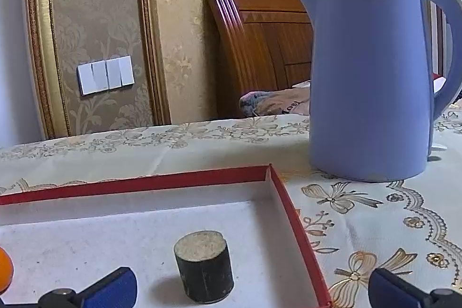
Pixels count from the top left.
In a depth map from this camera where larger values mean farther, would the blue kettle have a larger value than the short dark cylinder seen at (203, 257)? yes
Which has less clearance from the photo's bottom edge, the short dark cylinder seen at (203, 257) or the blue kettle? the short dark cylinder
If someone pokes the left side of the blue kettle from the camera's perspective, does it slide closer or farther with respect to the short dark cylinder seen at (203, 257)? farther
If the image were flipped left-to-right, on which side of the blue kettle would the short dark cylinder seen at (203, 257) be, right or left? right
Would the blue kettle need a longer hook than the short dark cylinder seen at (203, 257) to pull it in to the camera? yes
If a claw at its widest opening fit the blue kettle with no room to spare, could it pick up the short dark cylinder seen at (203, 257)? yes
